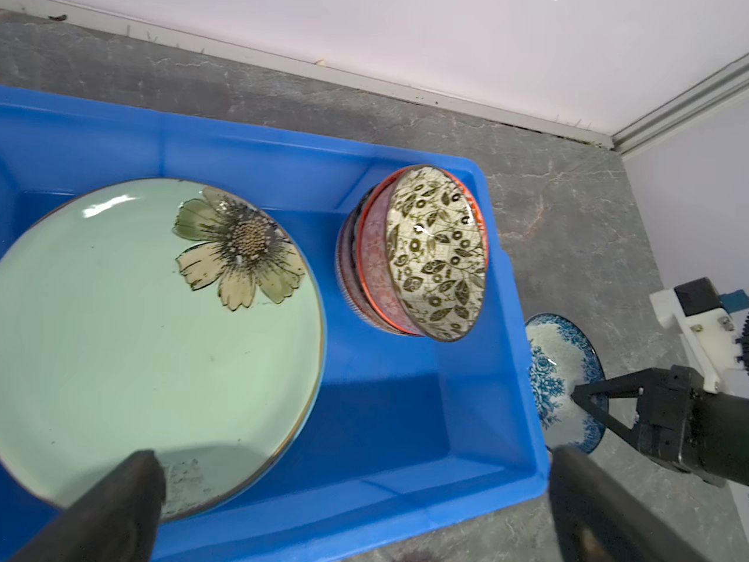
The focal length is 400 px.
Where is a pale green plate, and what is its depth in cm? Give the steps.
Pixel: (142, 341)
Opposite edges: (12, 245), (264, 465)
Size in pixels = √((264 − 12)² + (465 − 245)²) = 335 px
True size ≈ 19.4 cm
Depth = focal length × true size / size in pixels = 400 × 19.4 / 335 = 23.2 cm
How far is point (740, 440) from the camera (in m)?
0.272
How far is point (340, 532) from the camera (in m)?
0.213
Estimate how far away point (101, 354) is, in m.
0.242
